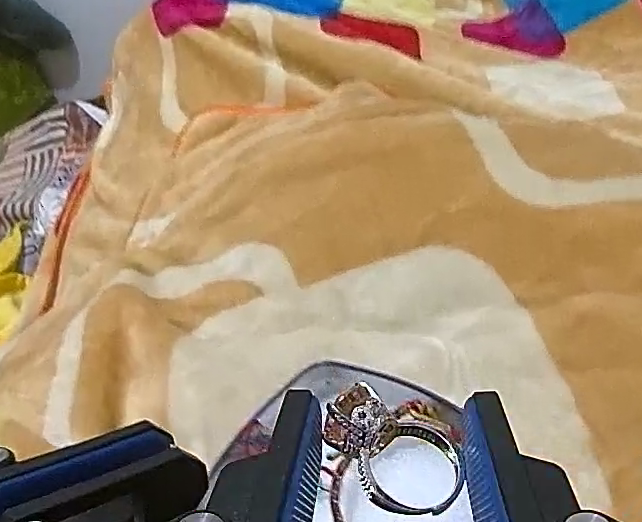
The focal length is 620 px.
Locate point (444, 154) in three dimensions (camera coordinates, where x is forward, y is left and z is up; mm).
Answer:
(325, -66, 57)

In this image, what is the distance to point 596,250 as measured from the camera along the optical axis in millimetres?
259

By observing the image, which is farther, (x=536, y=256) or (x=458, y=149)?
(x=458, y=149)

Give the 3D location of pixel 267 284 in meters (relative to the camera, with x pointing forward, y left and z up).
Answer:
(0.315, 0.027, -0.012)

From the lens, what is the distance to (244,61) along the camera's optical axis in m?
0.585

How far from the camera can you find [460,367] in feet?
0.794

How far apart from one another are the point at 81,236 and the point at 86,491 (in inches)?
19.41

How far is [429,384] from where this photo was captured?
0.242 meters

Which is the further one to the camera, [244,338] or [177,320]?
[177,320]

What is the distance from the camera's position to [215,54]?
0.598 metres

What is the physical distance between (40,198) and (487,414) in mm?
783

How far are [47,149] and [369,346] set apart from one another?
3.180ft

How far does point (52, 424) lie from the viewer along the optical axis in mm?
278

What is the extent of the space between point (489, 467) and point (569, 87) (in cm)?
51.4

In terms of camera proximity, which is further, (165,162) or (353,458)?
(165,162)

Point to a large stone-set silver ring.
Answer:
[402, 459]

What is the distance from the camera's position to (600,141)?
1.046ft

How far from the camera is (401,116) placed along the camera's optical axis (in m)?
0.359
